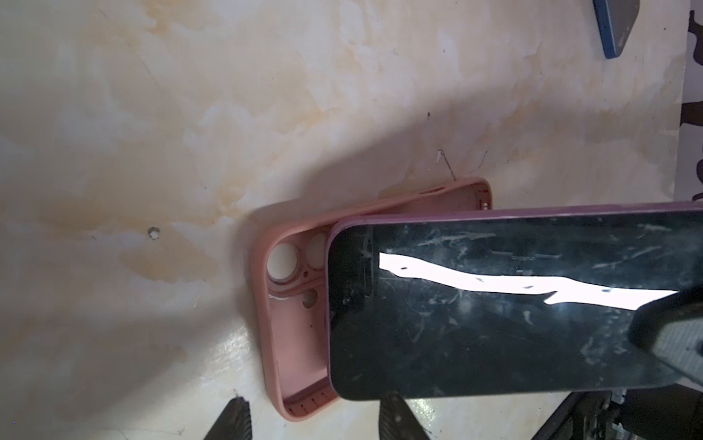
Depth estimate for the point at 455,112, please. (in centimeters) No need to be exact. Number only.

19

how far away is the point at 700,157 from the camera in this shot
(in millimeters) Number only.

562

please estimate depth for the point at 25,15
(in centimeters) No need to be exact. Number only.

7

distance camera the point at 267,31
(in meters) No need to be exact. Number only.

0.12

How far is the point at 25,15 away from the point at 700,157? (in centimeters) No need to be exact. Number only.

77

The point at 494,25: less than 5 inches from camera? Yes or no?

no

